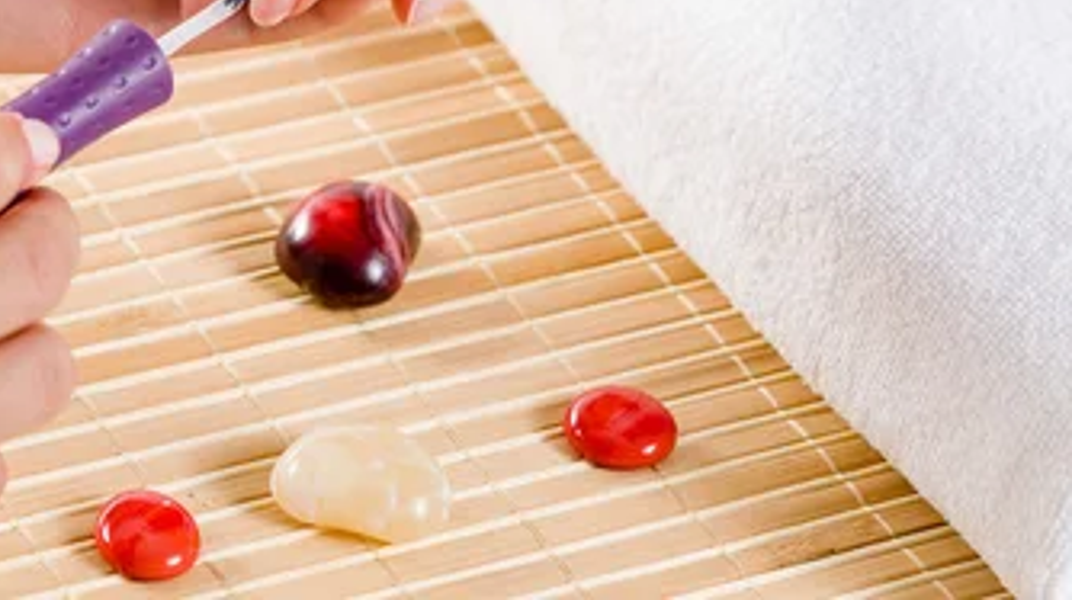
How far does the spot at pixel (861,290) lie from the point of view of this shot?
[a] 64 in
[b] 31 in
[b]
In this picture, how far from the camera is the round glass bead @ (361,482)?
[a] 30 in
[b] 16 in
[a]
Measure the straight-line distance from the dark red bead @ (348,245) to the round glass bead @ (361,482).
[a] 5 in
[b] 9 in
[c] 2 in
[c]
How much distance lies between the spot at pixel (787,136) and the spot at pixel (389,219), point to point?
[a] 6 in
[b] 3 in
[b]
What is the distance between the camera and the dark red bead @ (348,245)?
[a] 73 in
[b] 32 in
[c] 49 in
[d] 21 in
[b]
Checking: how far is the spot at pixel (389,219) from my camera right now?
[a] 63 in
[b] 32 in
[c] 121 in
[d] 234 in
[b]
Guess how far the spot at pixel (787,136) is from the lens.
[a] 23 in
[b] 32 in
[b]
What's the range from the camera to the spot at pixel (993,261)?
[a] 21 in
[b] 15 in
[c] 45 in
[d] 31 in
[d]
